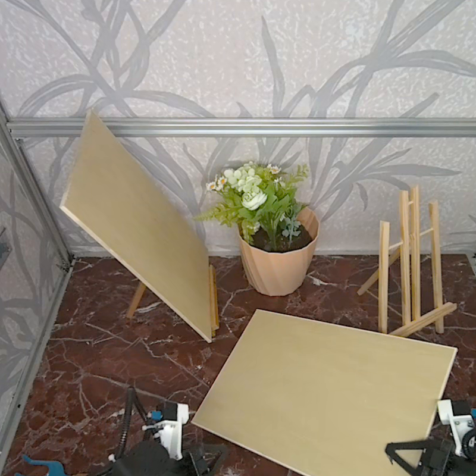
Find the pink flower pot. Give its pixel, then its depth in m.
(269, 273), 1.040 m
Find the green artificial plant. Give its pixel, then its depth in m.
(265, 201), 0.933 m
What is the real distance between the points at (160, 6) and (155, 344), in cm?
69.6
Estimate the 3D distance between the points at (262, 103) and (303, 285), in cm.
45.6
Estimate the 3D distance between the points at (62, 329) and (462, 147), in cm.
105.6
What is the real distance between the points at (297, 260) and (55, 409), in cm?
62.7
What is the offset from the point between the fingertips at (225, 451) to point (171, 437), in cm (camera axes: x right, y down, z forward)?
-8.5, -4.3, -5.8
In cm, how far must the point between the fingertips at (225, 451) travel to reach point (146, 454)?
20.8
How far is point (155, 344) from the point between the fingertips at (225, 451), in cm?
36.6
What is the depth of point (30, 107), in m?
0.94
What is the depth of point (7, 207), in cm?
100.8
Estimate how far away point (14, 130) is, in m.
0.95
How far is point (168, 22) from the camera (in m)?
0.82
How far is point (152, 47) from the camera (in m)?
0.85
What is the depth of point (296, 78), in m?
0.90
